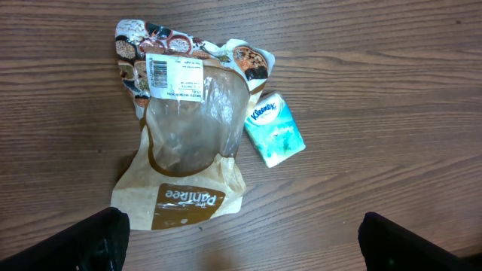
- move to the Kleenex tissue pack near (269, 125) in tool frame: 3.1 cm to the right; 3.7 cm down; 18.0 cm forward.
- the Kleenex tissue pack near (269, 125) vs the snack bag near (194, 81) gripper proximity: The snack bag.
